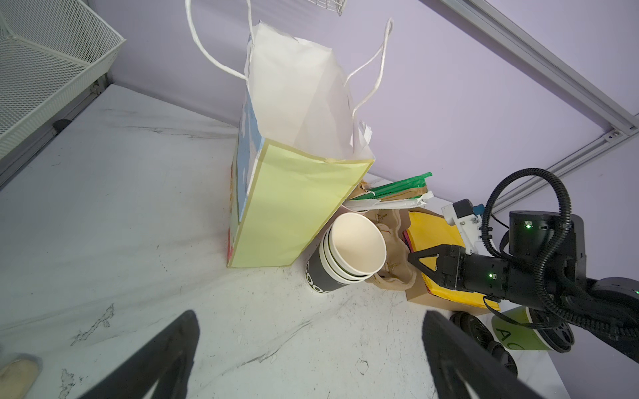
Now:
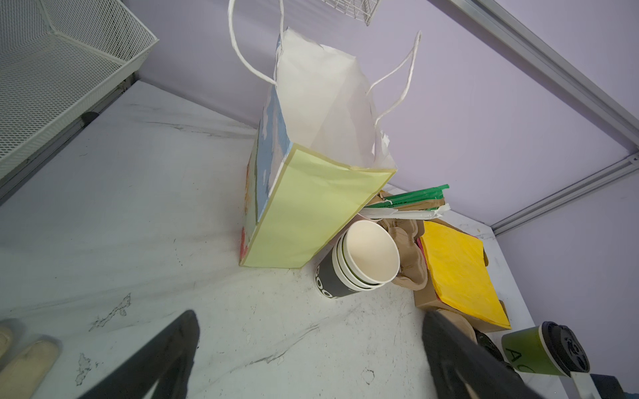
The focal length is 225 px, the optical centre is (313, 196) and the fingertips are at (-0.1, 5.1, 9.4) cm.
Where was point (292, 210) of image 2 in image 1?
[272, 207]
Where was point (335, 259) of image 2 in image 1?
[322, 254]
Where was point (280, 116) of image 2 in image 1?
[251, 112]
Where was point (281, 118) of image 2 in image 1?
[252, 113]
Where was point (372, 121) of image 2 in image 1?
[350, 113]
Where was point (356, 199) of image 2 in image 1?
[337, 192]
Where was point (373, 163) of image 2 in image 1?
[352, 155]
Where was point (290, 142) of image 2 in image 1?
[262, 137]
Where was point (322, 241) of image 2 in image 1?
[308, 237]
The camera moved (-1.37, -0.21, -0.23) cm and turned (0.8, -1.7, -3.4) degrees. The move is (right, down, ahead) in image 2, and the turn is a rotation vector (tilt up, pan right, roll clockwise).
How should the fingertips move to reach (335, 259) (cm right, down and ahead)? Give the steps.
Match in image 1: (322, 254)
Lens distortion: small, but non-square pixels can throw off triangulation
Depth by eye ≈ 33.3 cm
Right of the camera ≈ 3.3 cm
Down from the camera ≈ 8.7 cm
Offset = (right, down, depth) - fingertips = (3.3, 8.7, 33.3) - (-0.1, 5.1, 9.4) = (3.4, 3.6, 23.9) cm
Would closing now pinch that exact spot? no
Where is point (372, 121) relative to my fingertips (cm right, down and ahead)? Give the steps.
Match in image 1: (350, 113)
Lens distortion: small
With the camera's turn undone = (350, 113) rotated by (-0.8, 1.7, 3.4) degrees = (361, 119)
Disparity in x = 361 - 372 = -11 px
Pixels from centre = 361 - 313 = 48 px
Depth = (focal length × move right - pixels from centre × move ahead) / disparity = (225 × (-1.37) - 48 × (-0.23)) / (-11) = (-308.25 - (-11.04)) / (-11) = -297.21 / (-11) = 27.0 cm
Right of the camera ≈ 7.1 cm
Down from the camera ≈ -8.4 cm
Offset = (right, down, depth) - fingertips = (7.1, -8.4, 27.0) - (-0.1, 5.1, 9.4) = (7.2, -13.5, 17.6) cm
Would closing now pinch that exact spot? no
